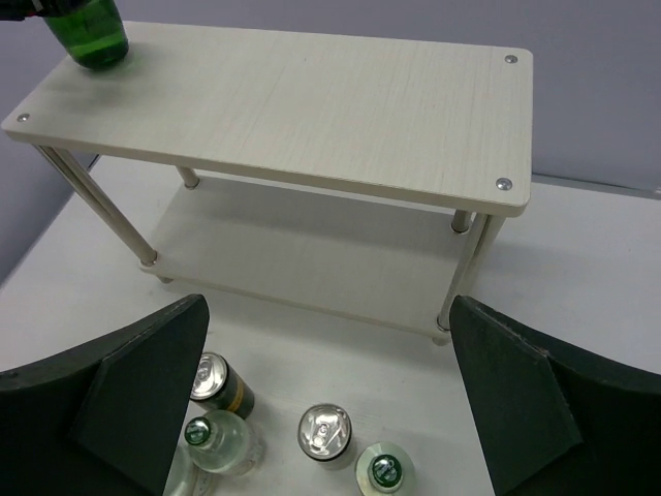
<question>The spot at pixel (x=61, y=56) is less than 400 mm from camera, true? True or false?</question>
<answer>False</answer>
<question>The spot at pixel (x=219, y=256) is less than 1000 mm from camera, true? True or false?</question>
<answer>True</answer>
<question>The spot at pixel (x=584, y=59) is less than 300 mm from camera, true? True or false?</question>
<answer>False</answer>
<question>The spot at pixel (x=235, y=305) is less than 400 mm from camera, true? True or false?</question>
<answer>False</answer>
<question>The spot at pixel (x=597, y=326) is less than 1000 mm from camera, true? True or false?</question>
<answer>True</answer>
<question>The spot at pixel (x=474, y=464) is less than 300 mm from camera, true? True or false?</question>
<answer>False</answer>
